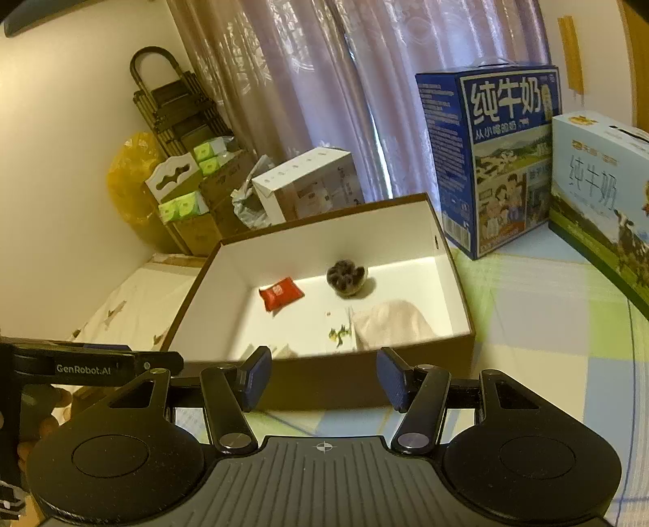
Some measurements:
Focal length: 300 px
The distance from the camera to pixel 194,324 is 40.1 centimeters.
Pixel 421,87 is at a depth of 33.4 centimeters.
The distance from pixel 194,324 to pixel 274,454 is 38.8 centimeters.
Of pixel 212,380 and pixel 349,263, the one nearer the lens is pixel 212,380.
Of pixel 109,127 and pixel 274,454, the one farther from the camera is pixel 109,127.
